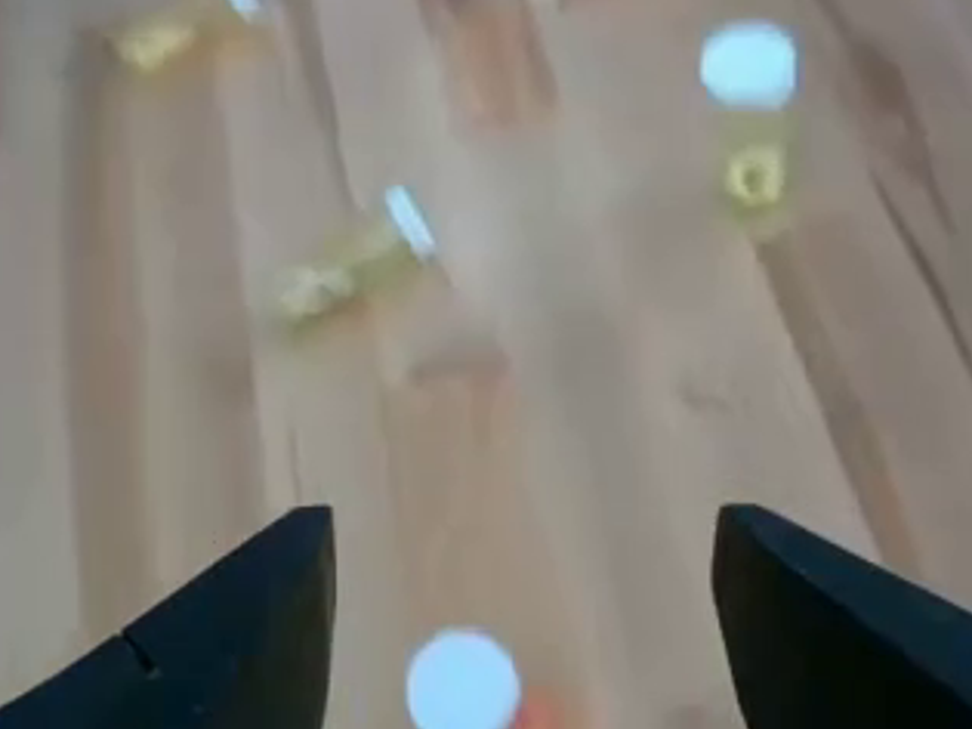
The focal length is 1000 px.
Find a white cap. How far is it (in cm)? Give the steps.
Pixel: (464, 684)
Endpoints: (408, 688), (519, 688)
Span in pixels = 519 − 408 = 111 px
Physical span ≈ 2.6 cm
Distance from the camera = focal length × physical span / span in pixels = 1000 × 2.6 / 111 = 23.4 cm
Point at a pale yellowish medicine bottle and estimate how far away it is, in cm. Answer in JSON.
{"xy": [751, 44], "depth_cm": 29.4}
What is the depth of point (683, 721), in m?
0.272
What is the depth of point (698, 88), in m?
0.360
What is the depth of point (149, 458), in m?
0.358
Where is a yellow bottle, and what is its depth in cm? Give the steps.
Pixel: (387, 245)
Endpoints: (280, 292), (425, 216)
Span in pixels = √((425 − 280)² + (292 − 216)²) = 164 px
Physical span ≈ 6.1 cm
Distance from the camera = focal length × physical span / span in pixels = 1000 × 6.1 / 164 = 37.2 cm
